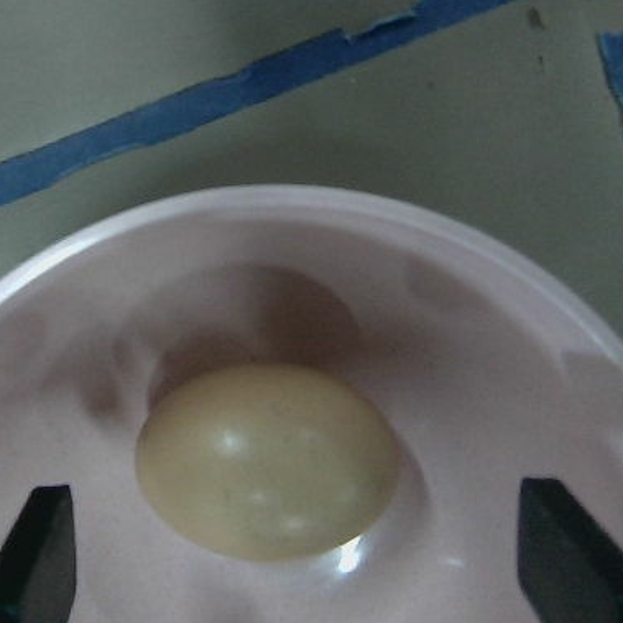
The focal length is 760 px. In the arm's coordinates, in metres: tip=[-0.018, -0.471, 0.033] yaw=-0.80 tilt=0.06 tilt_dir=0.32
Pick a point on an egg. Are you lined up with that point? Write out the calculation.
Egg: pixel (265, 461)
Where the gripper would land: (287, 496)
Error right in the image ≈ -0.004 m
Error up in the image ≈ 0.007 m
Image right, in the arm's axes = (cos(yaw), sin(yaw)) = (cos(-0.80), sin(-0.80)) = (0.697, -0.717)
Image up, in the arm's axes = (-sin(yaw), cos(yaw)) = (0.717, 0.697)
Move = error right × image right + error up × image up = -0.004 × (0.697, -0.717) + 0.007 × (0.717, 0.697) = (0.002, 0.008) m
New position = tip + move = (-0.018, -0.471) + (0.002, 0.008) = (-0.016, -0.463) m
Length of the move = √(0.002² + 0.008²) = 0.008 m
Lined up (within 0.02 m)? 0.008 < 0.02, so yes
